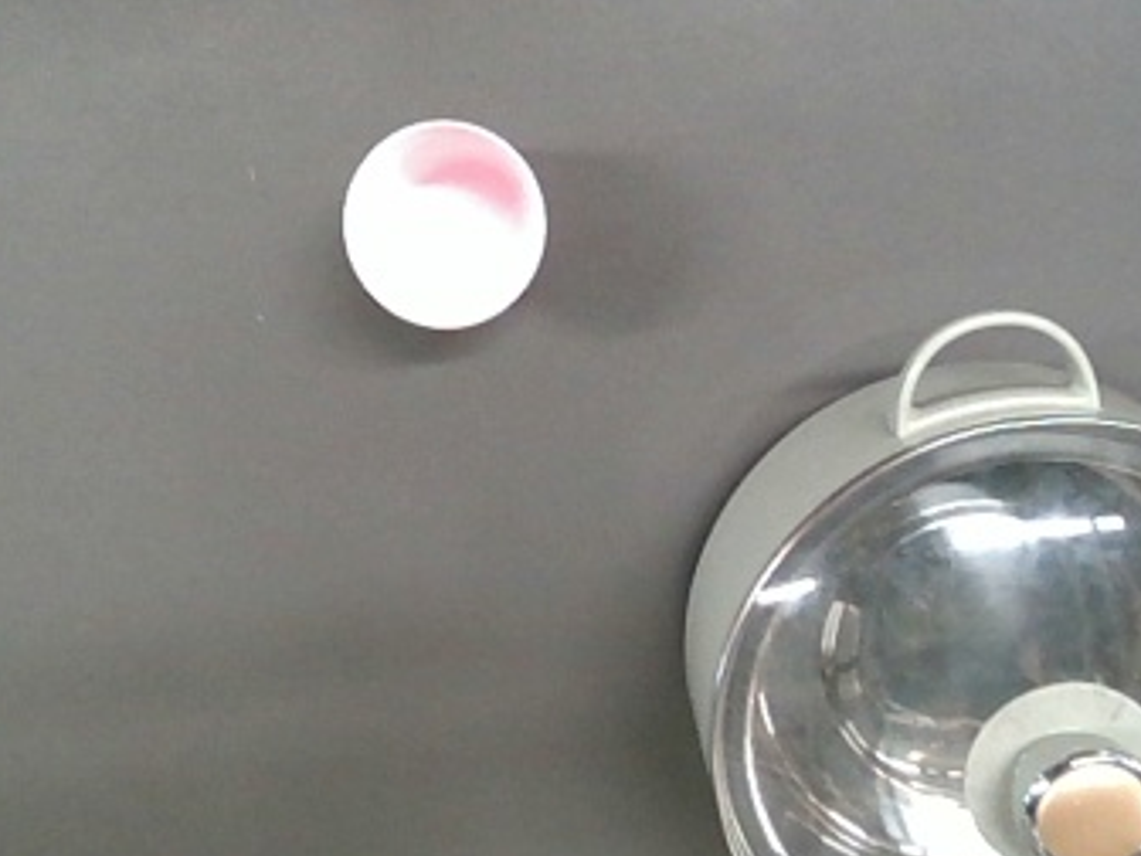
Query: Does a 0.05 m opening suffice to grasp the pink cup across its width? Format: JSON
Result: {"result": false}
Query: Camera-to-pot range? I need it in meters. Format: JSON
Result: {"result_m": 0.436}
